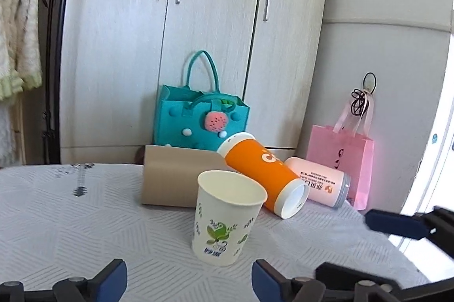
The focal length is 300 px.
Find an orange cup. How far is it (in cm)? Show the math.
Position in the image: (243, 152)
Endpoints: (228, 137), (300, 209)
Size in pixels = sqrt((300 - 228)**2 + (209 - 137)**2) = 102 px
Real size ~ 15.2 cm
Depth = focal length * real size / size in pixels = 300 * 15.2 / 102 = 44.7 cm
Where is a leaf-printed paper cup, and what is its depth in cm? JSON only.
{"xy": [236, 207], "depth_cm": 25.4}
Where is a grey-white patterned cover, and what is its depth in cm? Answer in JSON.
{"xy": [25, 229], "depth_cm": 29.7}
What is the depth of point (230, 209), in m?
0.256
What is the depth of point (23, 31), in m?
0.709
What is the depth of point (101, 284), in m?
0.114
